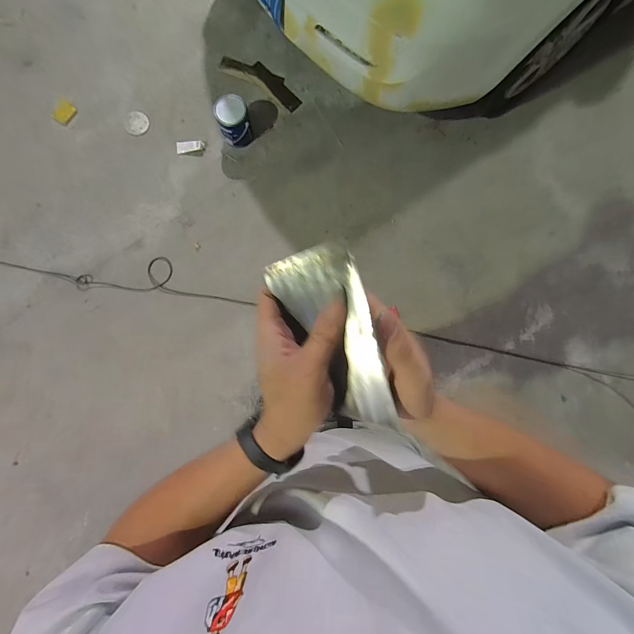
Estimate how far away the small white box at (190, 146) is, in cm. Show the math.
Edge pixels: (176, 149), (205, 146)
Physical span ≈ 14.3 cm
Span in pixels = √((205 - 176)² + (149 - 146)²) = 29 px
Focal length ≈ 300 px
Distance from the camera = focal length · physical span / span in pixels = 300 · 14.3 / 29 = 147.9 cm
